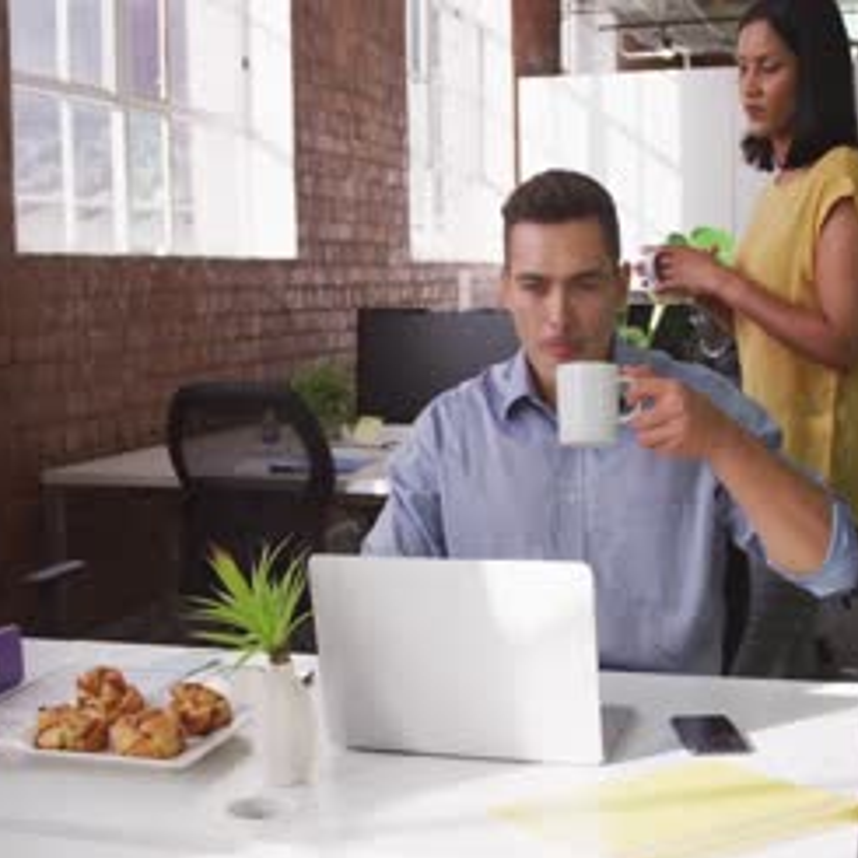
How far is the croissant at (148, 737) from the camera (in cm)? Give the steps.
Opposite edges: (108, 738), (188, 738)
Actual size ~ 8.7 cm
Size in pixels = 188 - 108 = 80 px
Focal length ~ 1570 px
Depth = focal length * actual size / size in pixels = 1570 * 8.7 / 80 = 170.7 cm
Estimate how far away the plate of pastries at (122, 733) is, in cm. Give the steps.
Opposite edges: (35, 713), (243, 723)
Actual size ~ 23.2 cm
Size in pixels = sqrt((243 - 35)**2 + (723 - 713)**2) = 208 px
Depth = focal length * actual size / size in pixels = 1570 * 23.2 / 208 = 175.1 cm
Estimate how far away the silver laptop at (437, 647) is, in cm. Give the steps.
Opposite edges: (318, 660), (598, 660)
Actual size ~ 29.5 cm
Size in pixels = 598 - 318 = 280 px
Depth = focal length * actual size / size in pixels = 1570 * 29.5 / 280 = 165.4 cm
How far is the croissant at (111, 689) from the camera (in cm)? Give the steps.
Opposite edges: (75, 700), (146, 700)
Actual size ~ 8.1 cm
Size in pixels = 146 - 75 = 71 px
Depth = focal length * actual size / size in pixels = 1570 * 8.1 / 71 = 179.1 cm
